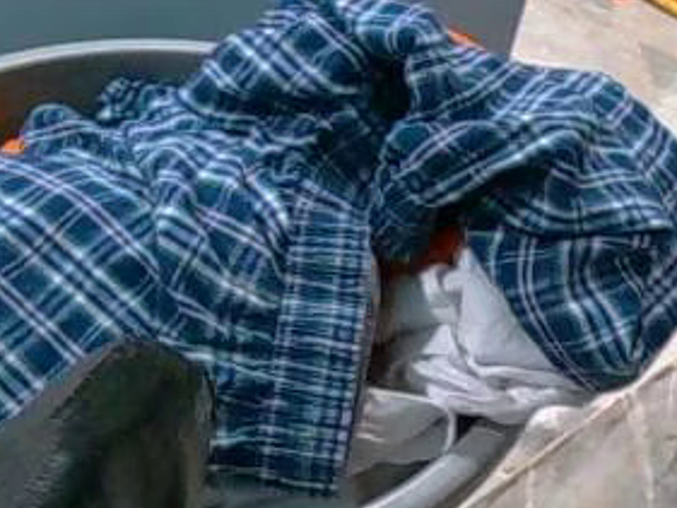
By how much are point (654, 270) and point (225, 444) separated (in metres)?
0.173

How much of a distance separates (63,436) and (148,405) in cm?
1.1

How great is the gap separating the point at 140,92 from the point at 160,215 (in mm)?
223

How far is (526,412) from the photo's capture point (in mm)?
377

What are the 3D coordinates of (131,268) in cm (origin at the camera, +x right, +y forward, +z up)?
(-7.4, 36.4, -0.6)

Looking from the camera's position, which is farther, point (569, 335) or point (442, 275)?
point (442, 275)

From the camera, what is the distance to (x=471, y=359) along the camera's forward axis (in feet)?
1.237

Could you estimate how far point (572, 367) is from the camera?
35.8 cm

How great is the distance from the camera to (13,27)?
0.570m

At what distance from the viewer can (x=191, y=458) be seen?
3.88 inches

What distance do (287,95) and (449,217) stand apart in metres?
0.084

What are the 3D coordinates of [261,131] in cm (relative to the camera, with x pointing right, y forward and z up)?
(-3.0, 41.6, 4.9)

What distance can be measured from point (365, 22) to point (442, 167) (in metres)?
0.072

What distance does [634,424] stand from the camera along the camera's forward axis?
1156 millimetres

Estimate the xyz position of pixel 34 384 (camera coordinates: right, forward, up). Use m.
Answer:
(-0.103, 0.344, -0.046)

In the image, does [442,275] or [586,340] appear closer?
[586,340]

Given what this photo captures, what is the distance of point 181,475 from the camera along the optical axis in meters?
0.094

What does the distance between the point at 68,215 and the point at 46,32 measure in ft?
0.757

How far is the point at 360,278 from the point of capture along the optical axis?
0.358m

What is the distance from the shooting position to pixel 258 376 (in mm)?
334
